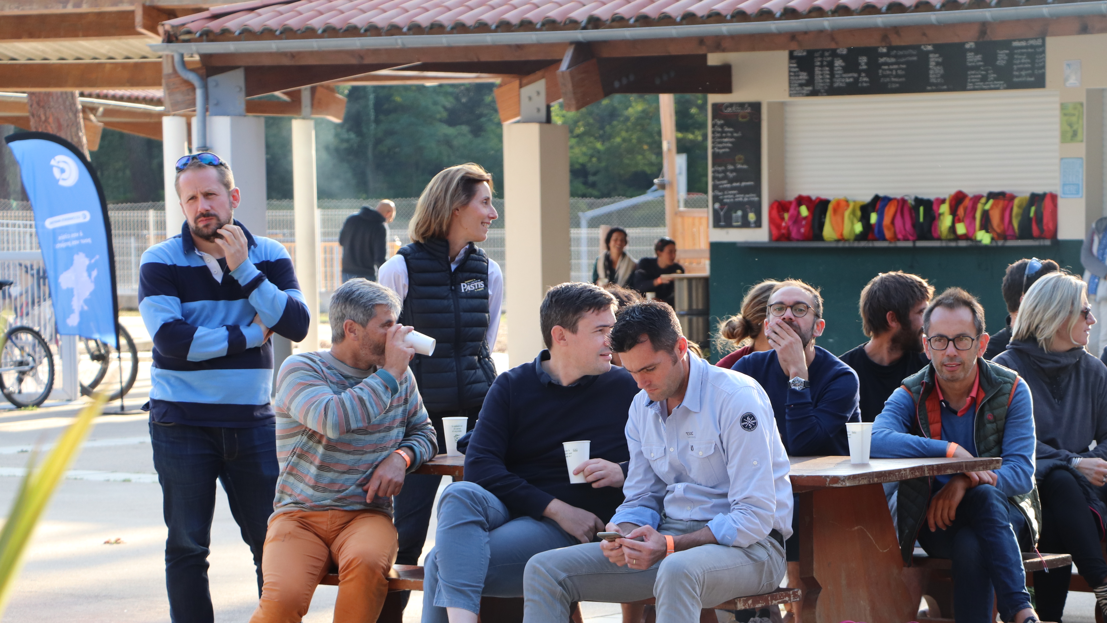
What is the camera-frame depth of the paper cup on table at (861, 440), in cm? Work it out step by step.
Opposite edges: (859, 422), (859, 464)
Actual size across the line of sight ≈ 13.0 cm
Apparent size = 464 - 422 = 42 px
Focal length ≈ 3180 px
Depth = focal length * actual size / apparent size = 3180 * 13.0 / 42 = 984.3 cm
